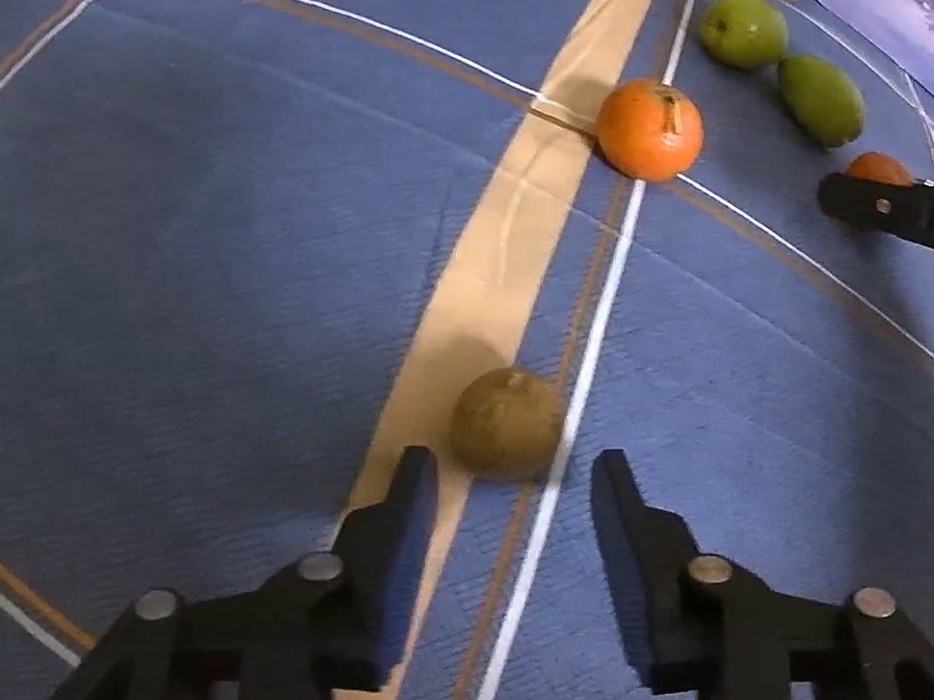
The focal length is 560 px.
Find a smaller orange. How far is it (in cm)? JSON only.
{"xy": [647, 125], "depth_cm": 16.7}
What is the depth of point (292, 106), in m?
0.159
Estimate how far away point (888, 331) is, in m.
0.198
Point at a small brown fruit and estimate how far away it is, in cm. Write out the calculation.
Position in the image: (506, 424)
Edges: (496, 479), (516, 367)
Apparent size = √((516 - 496)² + (479 - 367)²) = 114 px
Physical size ≈ 2.5 cm
Distance from the camera = focal length × physical size / apparent size = 560 × 2.5 / 114 = 12.3 cm
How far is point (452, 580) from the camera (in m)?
0.119
